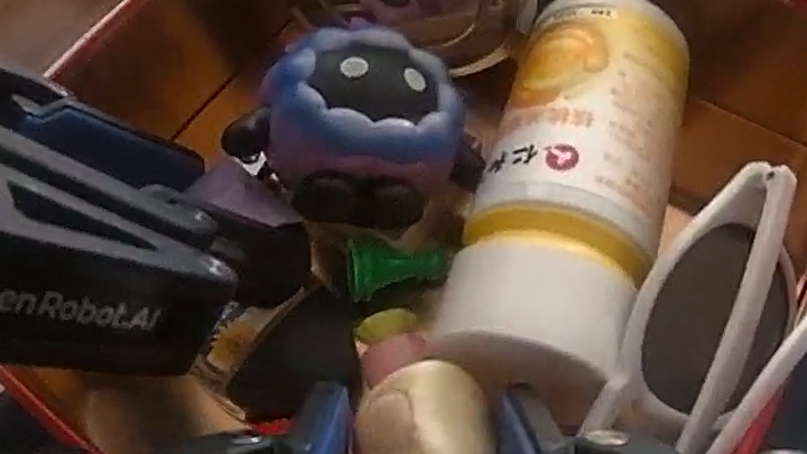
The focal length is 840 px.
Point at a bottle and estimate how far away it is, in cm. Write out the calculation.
Location: (567, 213)
Opposite edges: (484, 174), (662, 229)
Apparent size = √((662 − 484)² + (229 − 174)²) = 186 px
Real size ≈ 4.4 cm
Distance = focal length × real size / apparent size = 840 × 4.4 / 186 = 19.9 cm
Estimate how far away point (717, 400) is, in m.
0.15
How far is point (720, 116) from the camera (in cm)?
24.2
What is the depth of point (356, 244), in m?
0.20
